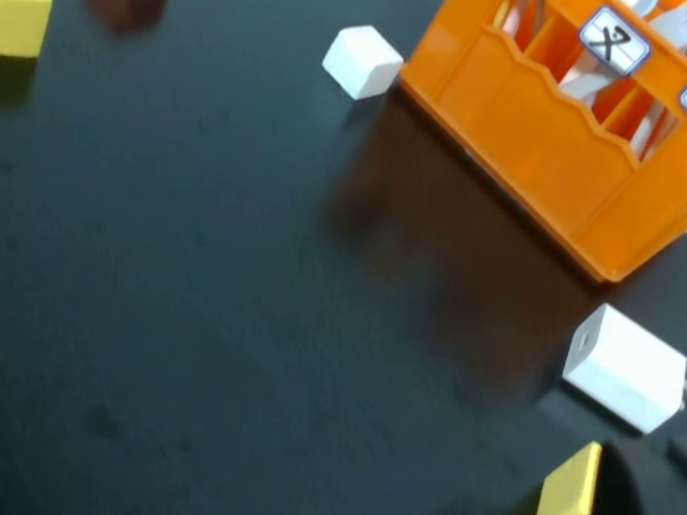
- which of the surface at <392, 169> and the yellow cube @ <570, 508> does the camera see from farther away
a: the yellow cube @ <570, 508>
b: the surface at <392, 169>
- b: the surface at <392, 169>
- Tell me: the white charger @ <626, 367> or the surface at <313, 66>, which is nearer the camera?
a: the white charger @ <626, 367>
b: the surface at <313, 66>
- a: the white charger @ <626, 367>
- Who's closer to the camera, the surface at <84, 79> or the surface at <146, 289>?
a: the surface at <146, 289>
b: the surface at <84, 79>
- a: the surface at <146, 289>
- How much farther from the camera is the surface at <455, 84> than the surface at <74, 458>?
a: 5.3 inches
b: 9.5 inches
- b: 9.5 inches
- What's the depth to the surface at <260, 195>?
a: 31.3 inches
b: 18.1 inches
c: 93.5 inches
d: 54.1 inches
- b: 18.1 inches
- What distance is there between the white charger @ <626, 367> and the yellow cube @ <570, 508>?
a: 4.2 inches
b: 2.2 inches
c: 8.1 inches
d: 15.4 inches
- a: 4.2 inches
